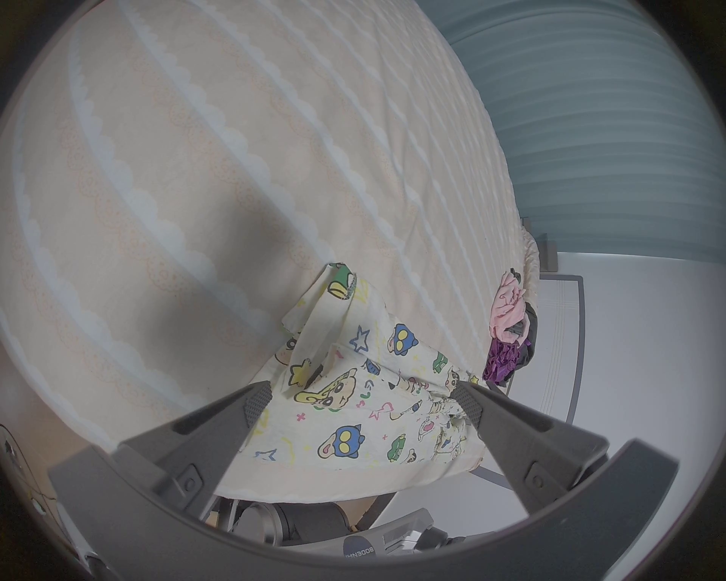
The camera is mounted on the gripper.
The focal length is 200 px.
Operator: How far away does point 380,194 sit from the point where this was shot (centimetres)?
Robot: Somewhere near 20.2 centimetres.
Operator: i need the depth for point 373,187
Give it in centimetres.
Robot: Its depth is about 19.5 centimetres.
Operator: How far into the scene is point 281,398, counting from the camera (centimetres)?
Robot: 12.5 centimetres from the camera.
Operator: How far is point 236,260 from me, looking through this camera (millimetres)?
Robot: That's 119 millimetres.
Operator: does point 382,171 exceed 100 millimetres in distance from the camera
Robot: Yes.
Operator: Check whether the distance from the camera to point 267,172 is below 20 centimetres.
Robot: Yes.
